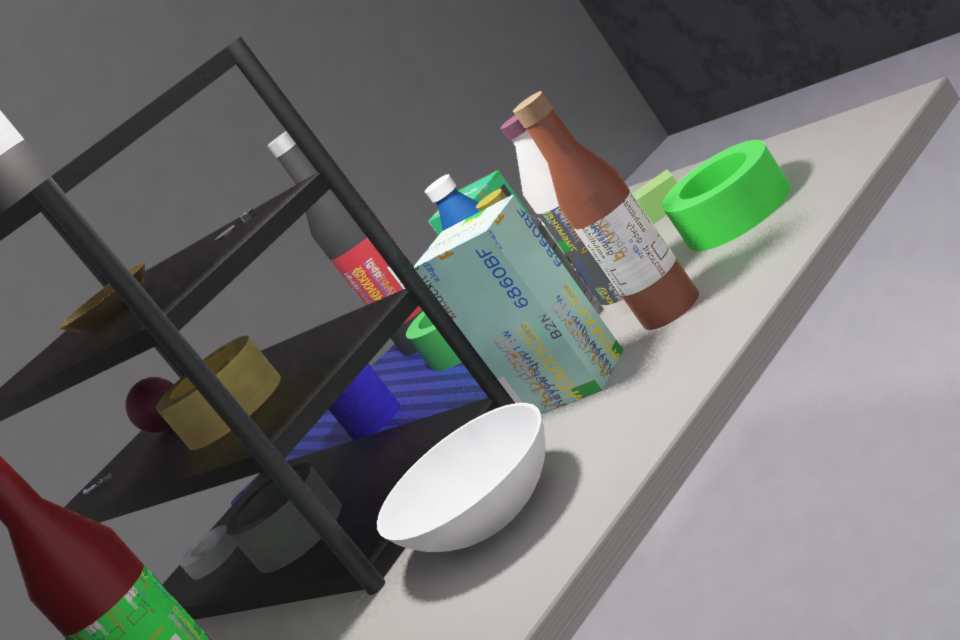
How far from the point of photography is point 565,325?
1113 millimetres

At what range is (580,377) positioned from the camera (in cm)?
112.3

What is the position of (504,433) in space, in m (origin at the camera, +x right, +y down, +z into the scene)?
(0.021, 0.096, 1.094)

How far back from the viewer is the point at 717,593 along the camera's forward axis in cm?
228.7

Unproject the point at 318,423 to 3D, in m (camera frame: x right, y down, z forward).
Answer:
(-0.197, 0.126, 1.579)

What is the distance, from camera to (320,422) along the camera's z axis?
5.174 feet

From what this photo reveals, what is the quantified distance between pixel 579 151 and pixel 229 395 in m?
0.365

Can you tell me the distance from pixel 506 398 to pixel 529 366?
0.088m

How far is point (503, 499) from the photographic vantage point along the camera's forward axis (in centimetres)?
97.4

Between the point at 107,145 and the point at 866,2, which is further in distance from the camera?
the point at 866,2

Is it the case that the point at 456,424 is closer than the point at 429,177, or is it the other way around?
the point at 456,424

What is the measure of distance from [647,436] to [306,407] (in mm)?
282

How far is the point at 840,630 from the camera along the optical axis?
78.85 inches

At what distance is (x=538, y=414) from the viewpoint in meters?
1.029

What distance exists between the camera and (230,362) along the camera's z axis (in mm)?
1156

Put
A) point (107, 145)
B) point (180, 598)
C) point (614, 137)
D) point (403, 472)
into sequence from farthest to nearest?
point (614, 137)
point (180, 598)
point (403, 472)
point (107, 145)

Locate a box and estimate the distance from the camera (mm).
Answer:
(520,307), 1105 mm

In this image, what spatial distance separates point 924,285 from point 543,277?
1.870 metres
